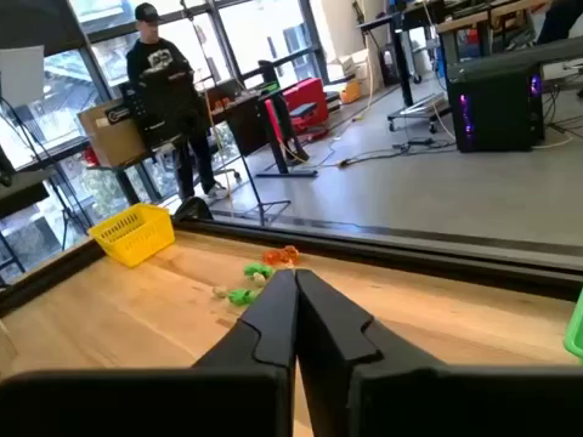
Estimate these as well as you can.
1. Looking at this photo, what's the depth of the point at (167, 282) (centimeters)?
Approximately 54 cm
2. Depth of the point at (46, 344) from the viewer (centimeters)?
Approximately 48 cm
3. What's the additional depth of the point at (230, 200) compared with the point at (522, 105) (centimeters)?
Approximately 103 cm
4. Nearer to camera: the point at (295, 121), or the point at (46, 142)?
The point at (46, 142)
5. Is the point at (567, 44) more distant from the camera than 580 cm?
No
